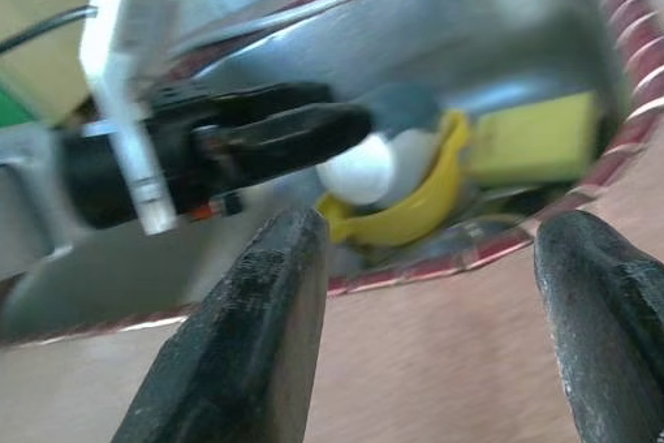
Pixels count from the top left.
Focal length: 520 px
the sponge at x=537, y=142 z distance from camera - 0.393 meters.
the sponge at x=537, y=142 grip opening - 0.095 meters.
